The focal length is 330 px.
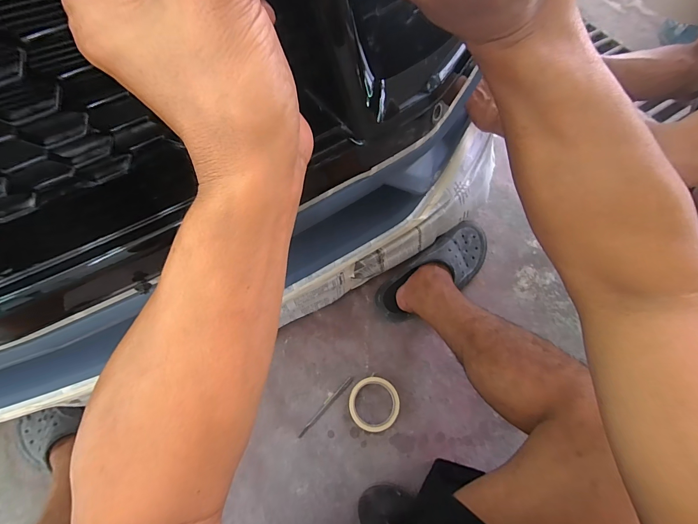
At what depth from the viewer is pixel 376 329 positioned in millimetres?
710

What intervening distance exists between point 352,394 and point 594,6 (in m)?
1.571

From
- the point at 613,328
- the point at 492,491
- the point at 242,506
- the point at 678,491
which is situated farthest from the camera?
the point at 242,506

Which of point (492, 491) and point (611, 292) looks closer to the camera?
point (611, 292)

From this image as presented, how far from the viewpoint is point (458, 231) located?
2.311 ft

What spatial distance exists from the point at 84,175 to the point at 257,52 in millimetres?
246

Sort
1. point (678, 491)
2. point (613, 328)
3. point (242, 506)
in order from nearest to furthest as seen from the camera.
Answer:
point (678, 491) → point (613, 328) → point (242, 506)

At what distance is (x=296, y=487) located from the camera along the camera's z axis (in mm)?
598

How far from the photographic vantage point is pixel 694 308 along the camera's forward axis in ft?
0.654

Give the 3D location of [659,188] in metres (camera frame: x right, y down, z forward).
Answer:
(0.189, -0.045, 0.199)

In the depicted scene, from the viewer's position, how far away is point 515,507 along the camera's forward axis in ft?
1.272

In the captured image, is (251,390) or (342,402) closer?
(251,390)

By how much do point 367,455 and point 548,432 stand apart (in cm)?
33.4

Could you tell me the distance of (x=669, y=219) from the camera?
0.201 meters

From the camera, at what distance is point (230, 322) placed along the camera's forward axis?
0.528 feet

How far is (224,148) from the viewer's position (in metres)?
0.134

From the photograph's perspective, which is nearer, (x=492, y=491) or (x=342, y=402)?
(x=492, y=491)

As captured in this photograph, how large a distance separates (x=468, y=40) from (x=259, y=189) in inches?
6.51

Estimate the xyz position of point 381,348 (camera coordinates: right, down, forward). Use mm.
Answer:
(69, 182, 692)

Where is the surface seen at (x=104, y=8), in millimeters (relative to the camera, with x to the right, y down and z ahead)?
(-91, -94, 122)

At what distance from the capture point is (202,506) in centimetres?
18.8

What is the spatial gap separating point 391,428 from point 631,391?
50.3 cm
